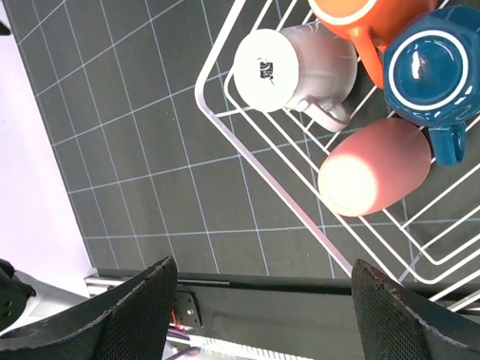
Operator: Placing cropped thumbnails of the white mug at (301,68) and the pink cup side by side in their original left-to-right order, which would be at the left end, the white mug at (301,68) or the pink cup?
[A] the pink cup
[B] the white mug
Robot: B
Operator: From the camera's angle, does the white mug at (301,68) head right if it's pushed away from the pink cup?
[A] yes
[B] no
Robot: B
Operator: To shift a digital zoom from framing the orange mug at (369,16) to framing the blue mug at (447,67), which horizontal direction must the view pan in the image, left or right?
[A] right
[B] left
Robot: A
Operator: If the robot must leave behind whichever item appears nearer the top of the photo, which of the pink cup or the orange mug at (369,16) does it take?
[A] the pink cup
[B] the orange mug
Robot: A
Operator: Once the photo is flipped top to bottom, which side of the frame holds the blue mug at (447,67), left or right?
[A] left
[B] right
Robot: B
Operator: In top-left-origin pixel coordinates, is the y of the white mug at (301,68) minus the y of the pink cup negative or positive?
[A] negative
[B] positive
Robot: A
